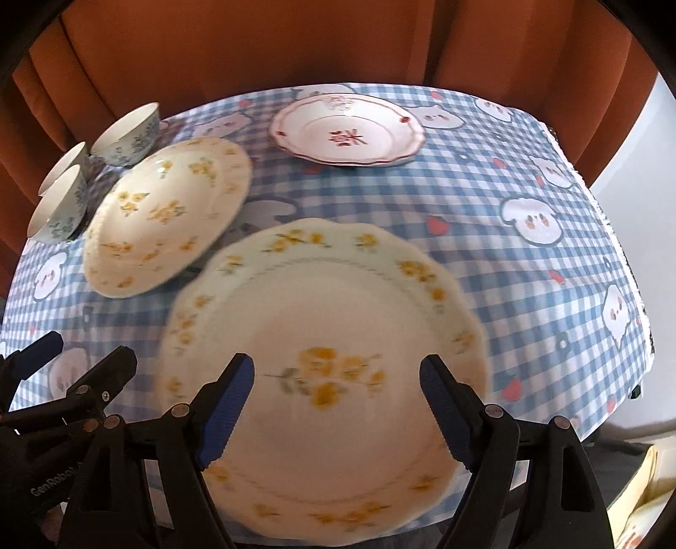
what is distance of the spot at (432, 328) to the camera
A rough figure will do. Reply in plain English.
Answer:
The camera is 169 millimeters from the spot at (432, 328).
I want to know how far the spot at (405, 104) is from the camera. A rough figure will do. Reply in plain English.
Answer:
I'd say 345 millimeters.
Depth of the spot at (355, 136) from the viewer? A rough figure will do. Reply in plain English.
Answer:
I'd estimate 279 millimeters.
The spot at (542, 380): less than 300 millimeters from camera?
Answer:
Yes.
